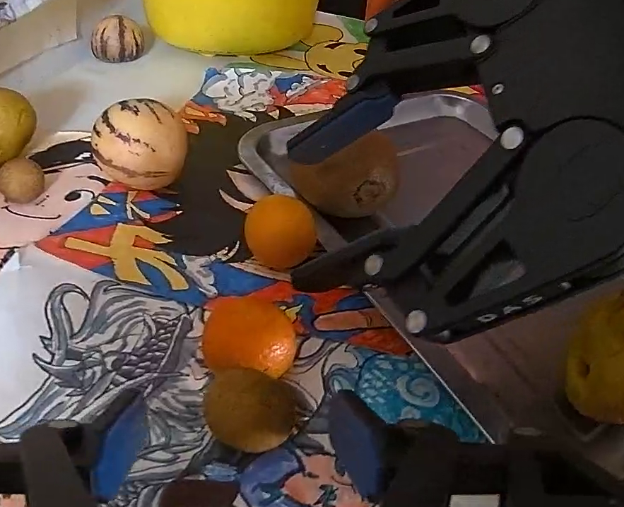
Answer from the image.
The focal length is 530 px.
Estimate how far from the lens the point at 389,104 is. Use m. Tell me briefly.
Relative to the camera, the point at 389,104 sits at a depth of 0.202 meters.
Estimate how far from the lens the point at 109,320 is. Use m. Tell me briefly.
Relative to the camera, the point at 109,320 sits at a depth of 0.195 meters.
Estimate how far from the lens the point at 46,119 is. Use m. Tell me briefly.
Relative to the camera, the point at 46,119 sits at a depth of 0.346 meters.
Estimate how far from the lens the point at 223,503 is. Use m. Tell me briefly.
Relative to the camera, the point at 223,503 sits at a depth of 0.144 meters.
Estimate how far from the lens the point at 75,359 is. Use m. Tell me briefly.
Relative to the camera, the point at 75,359 sits at a depth of 0.176 meters.
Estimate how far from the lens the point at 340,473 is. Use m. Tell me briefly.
Relative to the camera, the point at 340,473 sits at a depth of 0.157 meters.
